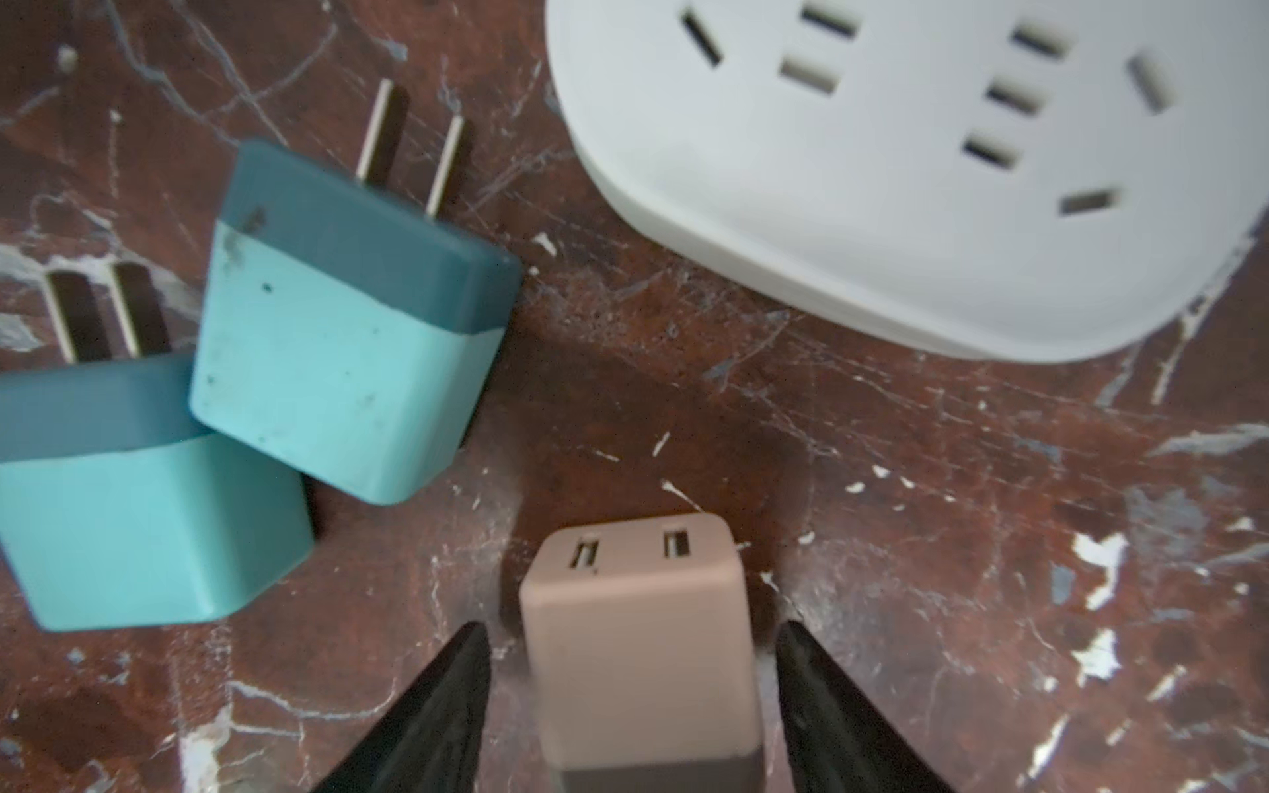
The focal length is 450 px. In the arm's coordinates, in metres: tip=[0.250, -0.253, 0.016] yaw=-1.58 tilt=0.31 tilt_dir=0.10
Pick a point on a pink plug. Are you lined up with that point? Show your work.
Pink plug: at (638, 645)
Going straight down, the gripper lands at: (628, 651)
Error right in the image ≈ 0.003 m
Error up in the image ≈ 0.014 m
Image right, in the arm's axes = (cos(yaw), sin(yaw)) = (cos(-1.58), sin(-1.58)) = (-0.009, -1.000)
Image up, in the arm's axes = (-sin(yaw), cos(yaw)) = (1.000, -0.009)
Move = error right × image right + error up × image up = 0.003 × (-0.009, -1.000) + 0.014 × (1.000, -0.009) = (0.014, -0.003) m
Target = tip + move = (0.250, -0.253) + (0.014, -0.003) = (0.264, -0.256) m
Distance to move = √(0.014² + (-0.003)²) = 0.014 m
Lined up (within 0.02 m)? 0.014 < 0.02, so yes
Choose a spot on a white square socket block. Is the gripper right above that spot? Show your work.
White square socket block: at (893, 206)
Going straight down, the gripper lands at: (628, 651)
Error right in the image ≈ 0.036 m
Error up in the image ≈ 0.079 m
Image right, in the arm's axes = (cos(yaw), sin(yaw)) = (cos(-1.58), sin(-1.58)) = (-0.009, -1.000)
Image up, in the arm's axes = (-sin(yaw), cos(yaw)) = (1.000, -0.009)
Move = error right × image right + error up × image up = 0.036 × (-0.009, -1.000) + 0.079 × (1.000, -0.009) = (0.079, -0.037) m
Target = tip + move = (0.250, -0.253) + (0.079, -0.037) = (0.329, -0.290) m
Distance to move = √(0.079² + (-0.037)²) = 0.087 m
Lined up (within 0.02 m)? 0.087 ≥ 0.02, so no
